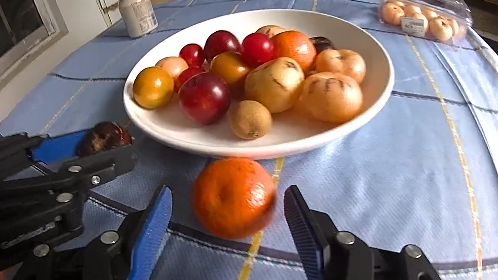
What depth direction, closer to the camera or farther from it, takes the white bowl at (165, 118) to the orange at (233, 192)?
closer
To be placed on the orange at (233, 192), does the white bowl at (165, 118) have to go down or up in the frame?
down
Is the measured width of the orange at (233, 192) above 7 cm? True or false?
false
